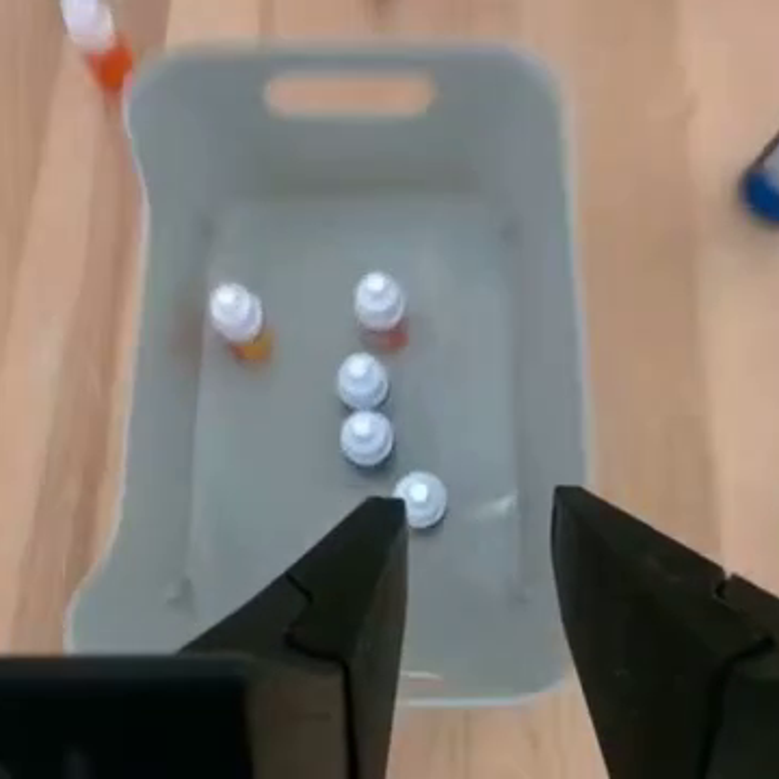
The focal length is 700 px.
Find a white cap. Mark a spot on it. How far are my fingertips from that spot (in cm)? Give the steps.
Where the fingertips would meet: pixel (481, 512), depth ≈ 10.9 cm
White cap: pixel (420, 490), depth ≈ 24.6 cm
Forward = object depth - fingertip depth = 24.6 - 10.9 = 13.7 cm
Right of the fingertips ≈ -0.8 cm
Down from the fingertips ≈ 1.6 cm
Total distance = sqrt(forward^2 + right^2 + down^2) = sqrt(13.7^2 + (-0.8)^2 + 1.6^2) = 13.8 cm
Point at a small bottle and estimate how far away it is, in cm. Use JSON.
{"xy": [232, 306], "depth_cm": 24.4}
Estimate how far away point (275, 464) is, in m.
0.263
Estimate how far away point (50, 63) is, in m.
0.309
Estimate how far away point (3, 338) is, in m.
0.276
